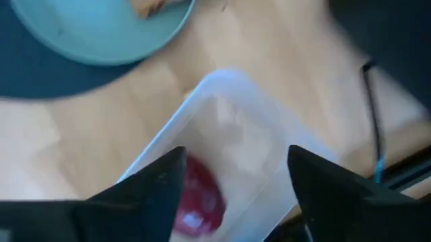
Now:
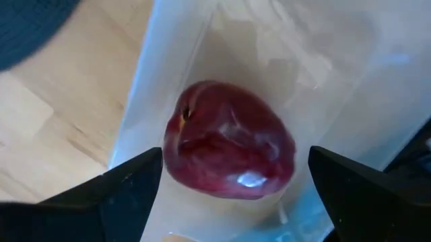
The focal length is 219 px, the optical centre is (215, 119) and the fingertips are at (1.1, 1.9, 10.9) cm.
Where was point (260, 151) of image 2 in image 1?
[203, 201]
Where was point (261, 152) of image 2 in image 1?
[203, 202]
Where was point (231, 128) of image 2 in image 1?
[189, 181]
